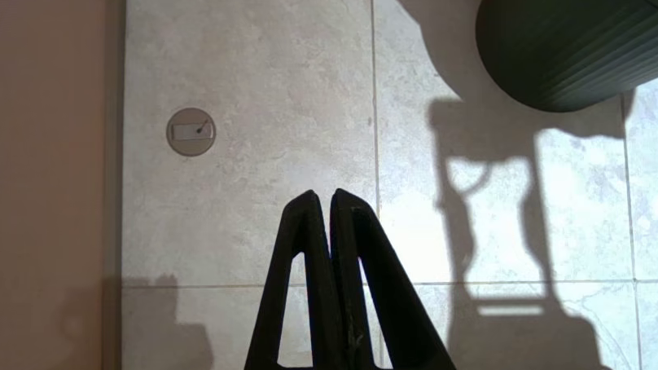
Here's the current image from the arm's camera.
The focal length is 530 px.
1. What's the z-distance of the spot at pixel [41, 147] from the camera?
0.420 metres
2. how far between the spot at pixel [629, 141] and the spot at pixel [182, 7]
0.573 metres
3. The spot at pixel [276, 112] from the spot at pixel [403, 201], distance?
0.187 metres
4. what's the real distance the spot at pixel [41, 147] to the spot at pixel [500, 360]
0.539 metres
